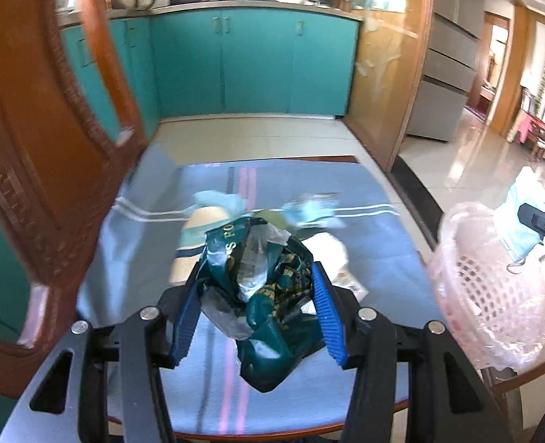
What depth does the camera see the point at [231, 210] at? The depth is 0.299 meters.
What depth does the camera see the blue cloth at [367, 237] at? The depth is 0.315 meters.
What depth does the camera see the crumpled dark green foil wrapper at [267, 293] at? The depth is 0.095 meters.
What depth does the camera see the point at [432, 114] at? The depth is 1.429 meters.
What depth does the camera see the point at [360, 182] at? The depth is 0.389 meters.
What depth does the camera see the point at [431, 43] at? The depth is 1.018 meters.
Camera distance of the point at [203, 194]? The point at [203, 194] sits about 0.308 meters away.
